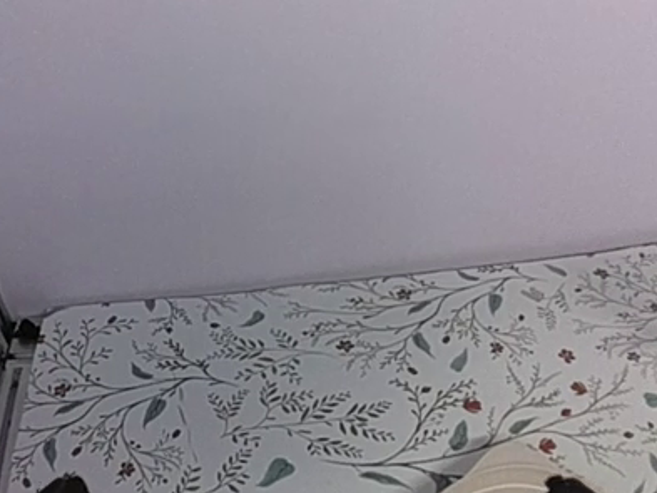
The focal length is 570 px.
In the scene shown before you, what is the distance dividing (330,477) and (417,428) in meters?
0.08

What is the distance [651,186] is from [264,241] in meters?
0.46

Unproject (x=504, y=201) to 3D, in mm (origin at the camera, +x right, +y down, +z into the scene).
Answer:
(185, -47, 580)

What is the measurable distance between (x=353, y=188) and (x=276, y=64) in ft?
0.47

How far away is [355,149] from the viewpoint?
50.9cm

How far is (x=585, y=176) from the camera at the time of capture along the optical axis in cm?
58.0

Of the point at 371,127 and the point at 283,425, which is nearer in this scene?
the point at 283,425

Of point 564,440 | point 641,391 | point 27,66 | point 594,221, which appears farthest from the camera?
point 594,221

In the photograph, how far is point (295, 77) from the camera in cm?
45.5

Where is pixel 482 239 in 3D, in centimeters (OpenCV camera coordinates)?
(16.7, -0.7, 60.5)

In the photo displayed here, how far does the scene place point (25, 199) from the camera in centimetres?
46.9

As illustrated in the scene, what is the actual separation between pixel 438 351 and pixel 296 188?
0.656 ft

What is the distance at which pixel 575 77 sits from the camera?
50.4 cm

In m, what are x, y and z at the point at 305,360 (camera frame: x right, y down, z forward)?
(-0.021, 0.102, 0.503)

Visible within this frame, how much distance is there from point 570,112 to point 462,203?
14.6 centimetres

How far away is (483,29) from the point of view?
458mm

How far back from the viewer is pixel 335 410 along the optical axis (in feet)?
1.51

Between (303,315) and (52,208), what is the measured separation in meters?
0.26

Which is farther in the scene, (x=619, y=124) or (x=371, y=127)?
(x=619, y=124)

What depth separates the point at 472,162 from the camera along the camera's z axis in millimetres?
543

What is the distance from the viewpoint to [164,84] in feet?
1.43

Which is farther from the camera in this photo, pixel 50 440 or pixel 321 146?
pixel 321 146

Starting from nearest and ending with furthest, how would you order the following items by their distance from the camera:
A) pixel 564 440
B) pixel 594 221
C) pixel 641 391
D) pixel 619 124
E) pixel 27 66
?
pixel 27 66
pixel 564 440
pixel 641 391
pixel 619 124
pixel 594 221
